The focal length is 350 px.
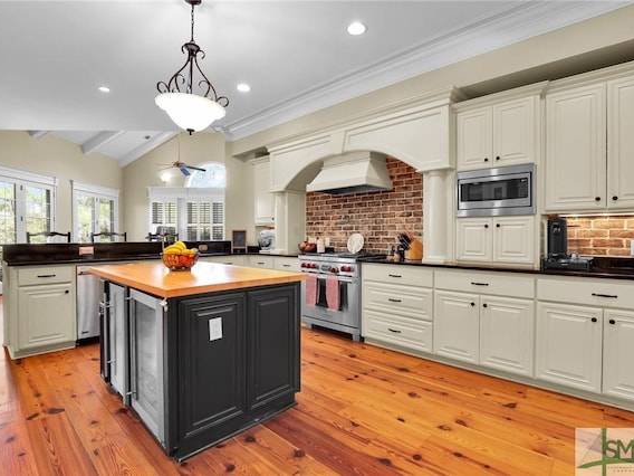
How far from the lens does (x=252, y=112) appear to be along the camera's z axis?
5.05 m

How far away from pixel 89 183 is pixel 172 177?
6.17ft

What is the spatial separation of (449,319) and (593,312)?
41.7 inches

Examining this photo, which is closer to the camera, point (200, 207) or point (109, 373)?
point (109, 373)

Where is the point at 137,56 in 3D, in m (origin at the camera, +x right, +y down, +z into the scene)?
(-1.73, -1.76, 3.46)

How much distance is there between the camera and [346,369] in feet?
10.1

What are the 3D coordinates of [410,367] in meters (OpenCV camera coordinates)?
(0.84, 1.16, 3.11)

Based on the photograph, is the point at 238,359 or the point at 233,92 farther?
the point at 233,92

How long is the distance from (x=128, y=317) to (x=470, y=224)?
2.85 metres

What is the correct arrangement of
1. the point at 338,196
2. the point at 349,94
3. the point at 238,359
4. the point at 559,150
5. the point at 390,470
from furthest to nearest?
the point at 338,196, the point at 349,94, the point at 559,150, the point at 238,359, the point at 390,470

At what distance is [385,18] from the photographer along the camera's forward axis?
9.17 ft

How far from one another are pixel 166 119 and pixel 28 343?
11.0 ft

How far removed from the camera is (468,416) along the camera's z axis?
2242 mm

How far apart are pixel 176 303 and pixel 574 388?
9.05 feet

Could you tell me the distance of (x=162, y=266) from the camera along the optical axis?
121 inches

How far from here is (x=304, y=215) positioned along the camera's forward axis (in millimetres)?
5311

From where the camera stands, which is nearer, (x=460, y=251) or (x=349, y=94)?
(x=460, y=251)

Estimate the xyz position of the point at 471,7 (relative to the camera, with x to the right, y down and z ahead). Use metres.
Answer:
(1.19, -1.77, 2.63)

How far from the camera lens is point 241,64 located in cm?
362

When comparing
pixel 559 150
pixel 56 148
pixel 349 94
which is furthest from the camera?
pixel 56 148

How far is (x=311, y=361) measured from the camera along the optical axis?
3281 mm

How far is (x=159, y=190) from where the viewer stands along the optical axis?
361 inches

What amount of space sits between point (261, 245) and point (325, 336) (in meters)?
2.28
